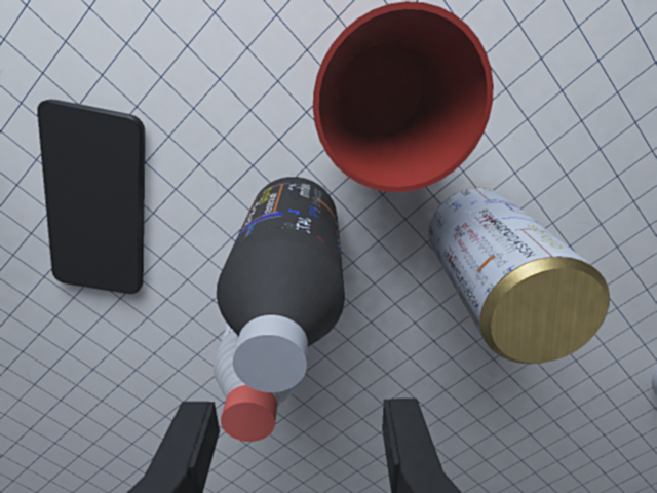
spatial distance the spot at pixel (331, 72) to the can located at (517, 278):
6 inches.
the cup located at (402, 97) depth:
11 inches.
the spot at pixel (205, 275) observed depth:
13 inches.
